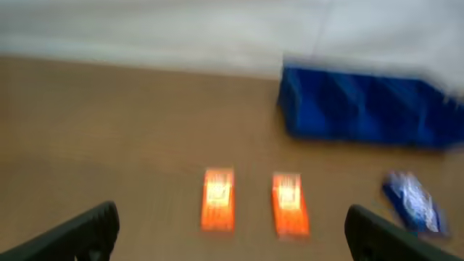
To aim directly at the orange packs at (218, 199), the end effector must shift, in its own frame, down.
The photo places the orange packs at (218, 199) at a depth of 28.1 centimetres.
